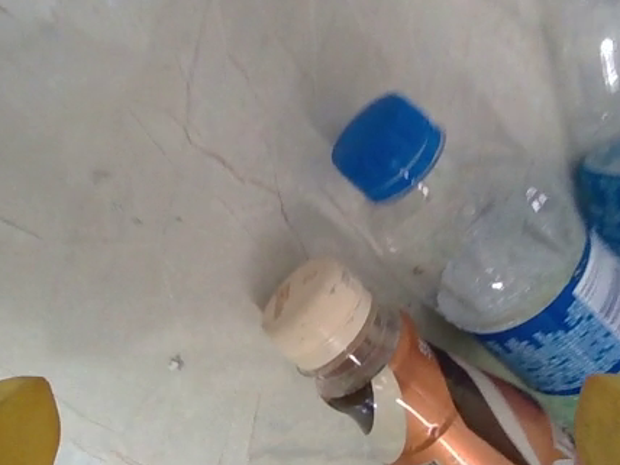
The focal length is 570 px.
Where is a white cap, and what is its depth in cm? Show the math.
Location: (316, 313)
Opposite edges: (281, 350), (354, 277)
Apparent span = sqrt((354 - 281)**2 + (350 - 277)**2) = 103 px
Physical span ~ 2.9 cm
Distance = focal length * physical span / apparent span = 570 * 2.9 / 103 = 16.0 cm
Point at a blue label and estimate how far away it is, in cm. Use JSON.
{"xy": [587, 335], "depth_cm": 17.5}
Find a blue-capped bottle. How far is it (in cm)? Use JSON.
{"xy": [490, 242], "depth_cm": 16.7}
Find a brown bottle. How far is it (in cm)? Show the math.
Location: (474, 455)
Opposite edges: (386, 464), (482, 372)
Apparent span = sqrt((482 - 386)**2 + (464 - 372)**2) = 133 px
Physical span ~ 4.1 cm
Distance = focal length * physical span / apparent span = 570 * 4.1 / 133 = 17.6 cm
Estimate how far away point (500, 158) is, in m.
0.228
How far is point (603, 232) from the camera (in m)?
0.227
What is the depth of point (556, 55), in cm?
23.0
